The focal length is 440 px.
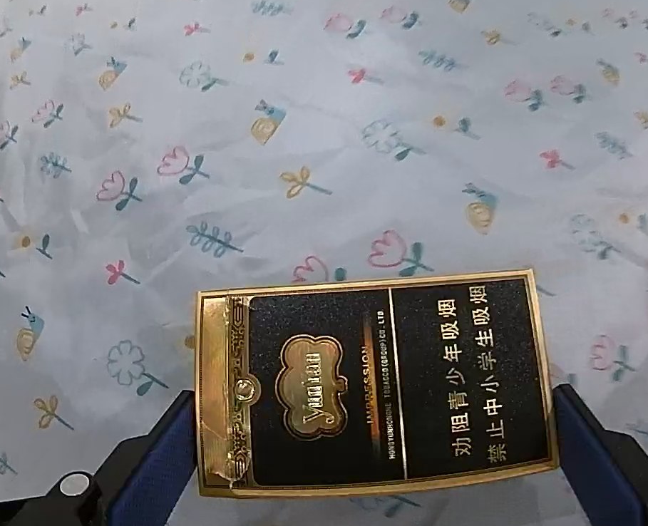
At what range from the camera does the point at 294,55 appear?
0.649 ft

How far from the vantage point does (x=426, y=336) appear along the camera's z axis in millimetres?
107

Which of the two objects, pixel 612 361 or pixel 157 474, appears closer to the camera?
pixel 157 474

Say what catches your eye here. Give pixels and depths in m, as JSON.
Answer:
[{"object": "flowered tablecloth", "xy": [227, 123], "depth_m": 0.185}]

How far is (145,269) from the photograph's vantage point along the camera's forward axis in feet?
0.536

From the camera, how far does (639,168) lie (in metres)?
0.176

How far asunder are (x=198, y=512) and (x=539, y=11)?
310mm

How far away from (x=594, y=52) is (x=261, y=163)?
0.671ft

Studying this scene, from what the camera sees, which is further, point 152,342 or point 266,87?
point 266,87

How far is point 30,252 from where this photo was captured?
6.54 inches

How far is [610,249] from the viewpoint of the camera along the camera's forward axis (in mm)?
162

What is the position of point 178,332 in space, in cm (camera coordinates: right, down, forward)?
(-5.4, 2.5, 15.5)

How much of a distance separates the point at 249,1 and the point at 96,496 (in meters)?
0.240

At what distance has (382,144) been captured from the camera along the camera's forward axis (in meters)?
0.180

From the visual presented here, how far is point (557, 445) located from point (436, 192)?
0.361 ft

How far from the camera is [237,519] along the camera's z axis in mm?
132

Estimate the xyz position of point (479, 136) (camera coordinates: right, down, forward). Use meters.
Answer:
(0.068, -0.057, 0.181)
